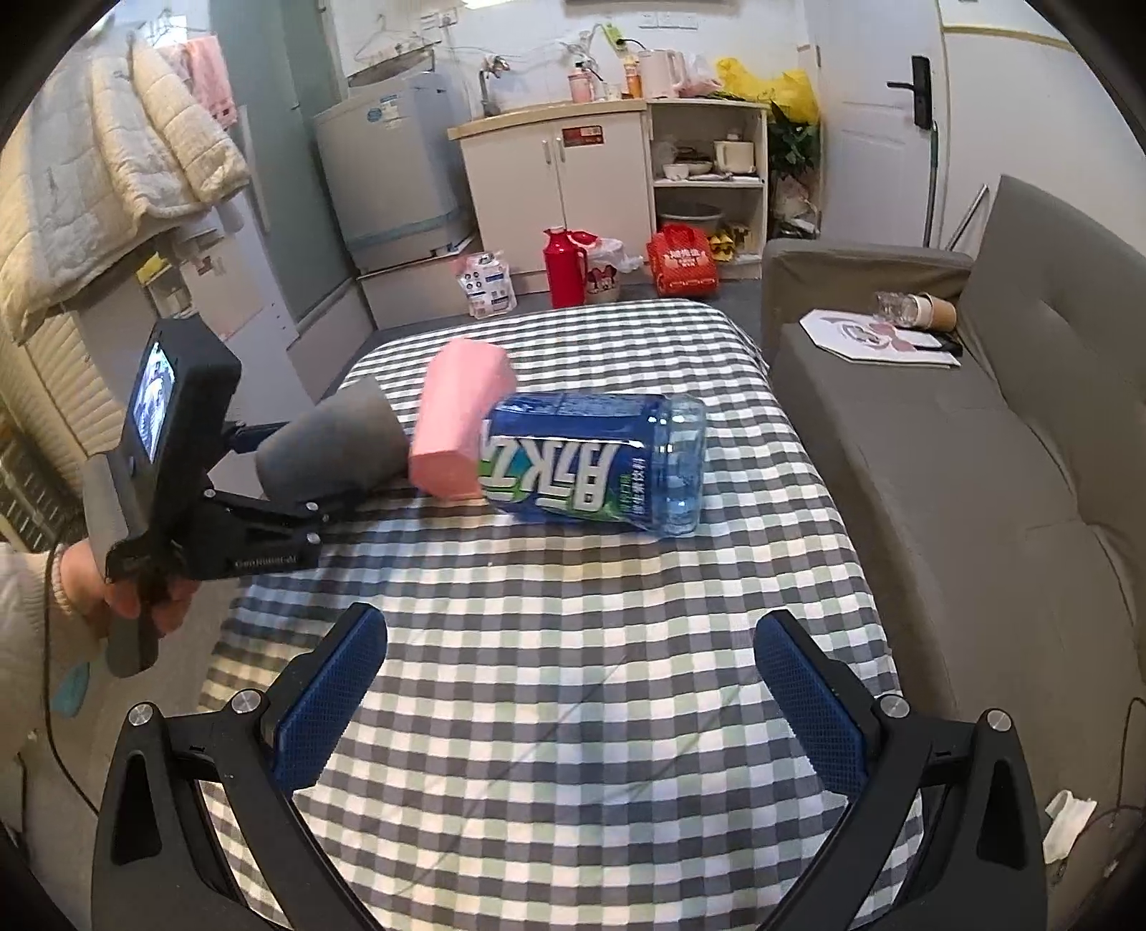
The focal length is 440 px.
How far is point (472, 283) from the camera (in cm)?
160.4
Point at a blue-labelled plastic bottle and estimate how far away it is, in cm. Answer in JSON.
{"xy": [559, 454], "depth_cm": 20.6}
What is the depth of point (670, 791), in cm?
14.3
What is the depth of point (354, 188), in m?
1.33
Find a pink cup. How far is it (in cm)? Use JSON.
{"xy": [471, 376], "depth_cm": 26.7}
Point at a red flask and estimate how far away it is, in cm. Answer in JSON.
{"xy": [566, 260], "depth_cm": 133.7}
